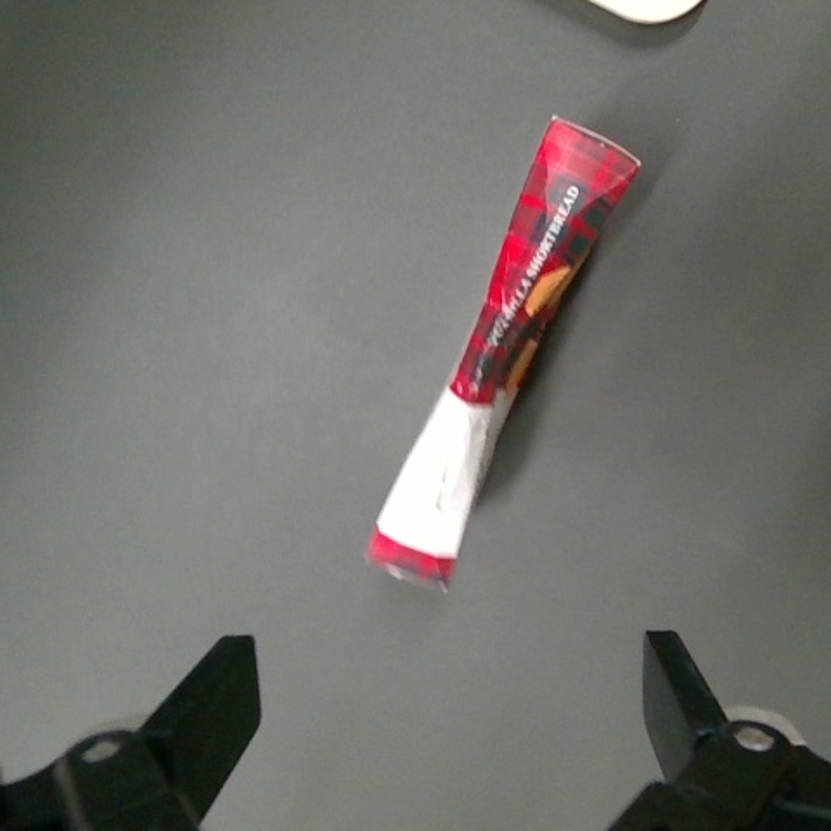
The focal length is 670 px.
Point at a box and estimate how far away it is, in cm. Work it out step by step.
Position in the image: (499, 355)
Edges: (395, 577), (599, 135)
Size in pixels = sqrt((599 - 395)^2 + (577 - 135)^2) = 487 px
True size ≈ 21.7 cm
Distance from the camera = focal length * true size / size in pixels = 670 * 21.7 / 487 = 29.9 cm
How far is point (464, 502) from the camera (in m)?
0.318
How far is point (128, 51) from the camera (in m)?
0.354
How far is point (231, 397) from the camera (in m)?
0.398
